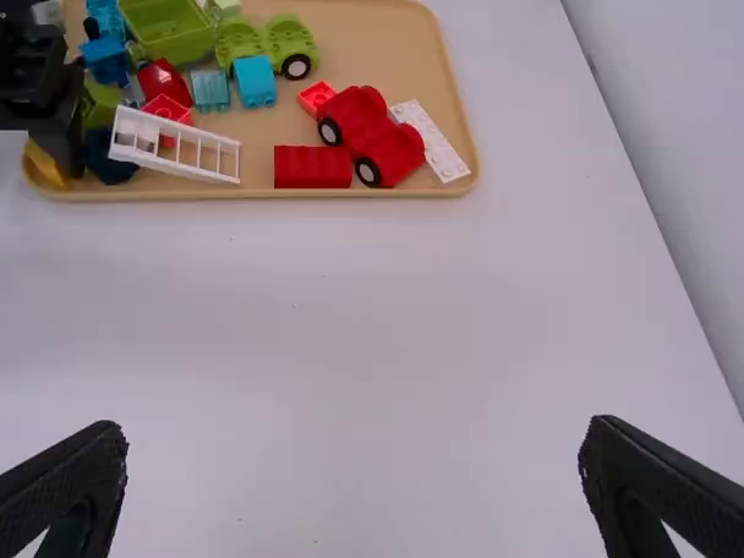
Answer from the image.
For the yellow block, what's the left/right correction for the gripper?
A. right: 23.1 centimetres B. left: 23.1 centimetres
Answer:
B.
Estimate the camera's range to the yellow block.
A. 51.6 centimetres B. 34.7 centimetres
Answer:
B.
